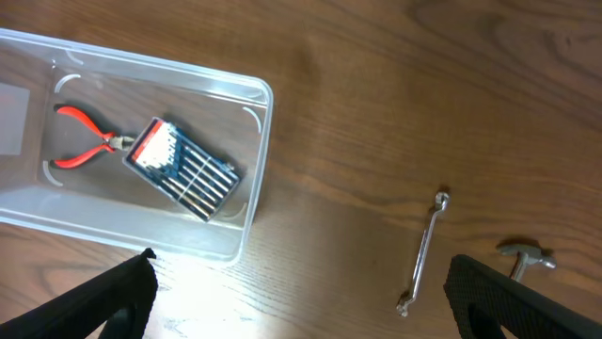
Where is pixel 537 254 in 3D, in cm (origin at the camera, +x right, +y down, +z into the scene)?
(29.3, 10.6, 37.0)

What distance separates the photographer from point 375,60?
0.379 m

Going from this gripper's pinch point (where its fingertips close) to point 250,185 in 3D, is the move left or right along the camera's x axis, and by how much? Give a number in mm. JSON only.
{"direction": "left", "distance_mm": 60}

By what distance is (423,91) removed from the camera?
379 millimetres

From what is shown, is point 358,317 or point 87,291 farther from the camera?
point 358,317

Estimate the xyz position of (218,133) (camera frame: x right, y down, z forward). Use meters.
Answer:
(-0.101, -0.044, 0.389)

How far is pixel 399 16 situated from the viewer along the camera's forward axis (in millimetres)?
376

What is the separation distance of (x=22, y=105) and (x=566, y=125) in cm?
68.8

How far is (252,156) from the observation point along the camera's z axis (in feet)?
1.274

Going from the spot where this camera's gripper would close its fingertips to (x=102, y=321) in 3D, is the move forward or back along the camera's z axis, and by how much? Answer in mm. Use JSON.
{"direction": "back", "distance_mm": 24}

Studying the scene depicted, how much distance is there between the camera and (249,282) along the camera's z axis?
396 mm

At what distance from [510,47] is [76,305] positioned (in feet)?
1.545

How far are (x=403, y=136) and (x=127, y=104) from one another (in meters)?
0.354

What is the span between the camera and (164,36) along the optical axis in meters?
0.387

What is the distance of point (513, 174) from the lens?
14.91 inches

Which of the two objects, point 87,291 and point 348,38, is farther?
point 348,38

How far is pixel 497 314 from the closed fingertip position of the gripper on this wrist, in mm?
53

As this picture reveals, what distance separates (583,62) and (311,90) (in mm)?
333

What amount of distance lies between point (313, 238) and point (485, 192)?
224 mm

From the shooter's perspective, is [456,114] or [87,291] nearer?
[87,291]

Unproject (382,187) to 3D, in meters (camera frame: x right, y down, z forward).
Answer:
(0.106, 0.025, 0.385)

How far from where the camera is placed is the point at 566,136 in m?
0.374

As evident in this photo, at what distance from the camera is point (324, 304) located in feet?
1.292

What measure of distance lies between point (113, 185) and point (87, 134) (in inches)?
2.93

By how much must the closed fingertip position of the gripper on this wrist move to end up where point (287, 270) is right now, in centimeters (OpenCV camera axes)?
(-1.4, 9.7, 29.9)
